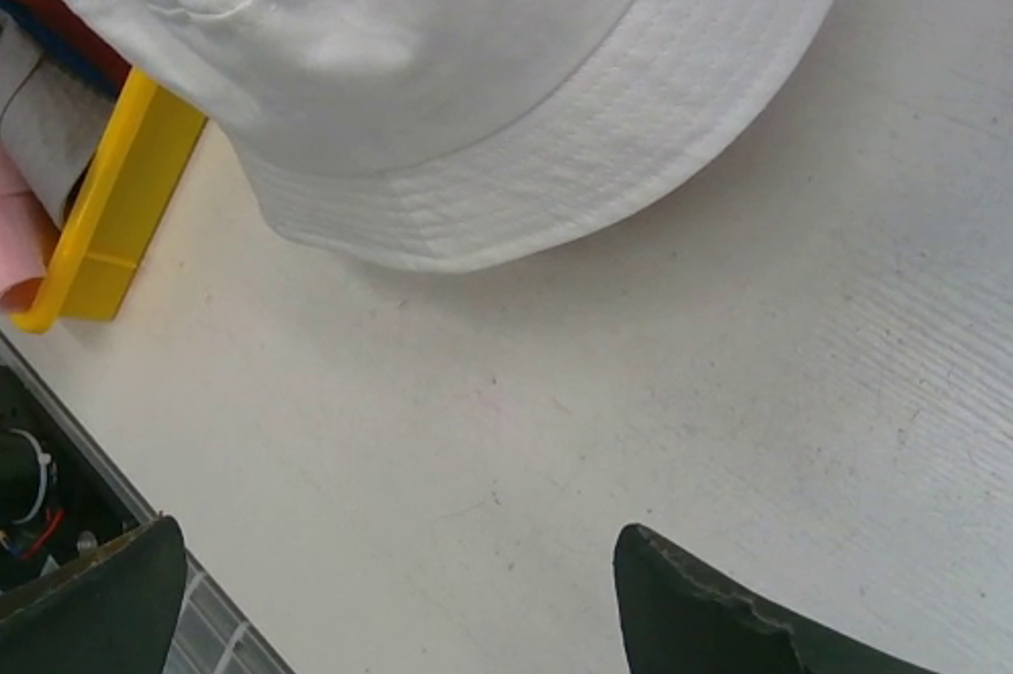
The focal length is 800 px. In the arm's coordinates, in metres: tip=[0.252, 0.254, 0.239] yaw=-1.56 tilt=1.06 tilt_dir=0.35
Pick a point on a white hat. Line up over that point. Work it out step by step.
White hat: pixel (452, 111)
Going straight down, the gripper lands at: (689, 526)
Error right in the picture: about -0.026 m
Error up in the picture: about 0.119 m
Picture right, in the arm's axes = (cos(yaw), sin(yaw)) = (cos(-1.56), sin(-1.56)) = (0.011, -1.000)
Picture up, in the arm's axes = (-sin(yaw), cos(yaw)) = (1.000, 0.011)
Move = error right * picture right + error up * picture up = -0.026 * (0.011, -1.000) + 0.119 * (1.000, 0.011) = (0.119, 0.027) m
Target = tip + move = (0.252, 0.254) + (0.119, 0.027) = (0.371, 0.281) m
Distance to move = sqrt(0.119^2 + 0.027^2) = 0.122 m
Lined up to begin with (within 0.02 m)? 0.122 >= 0.02, so no
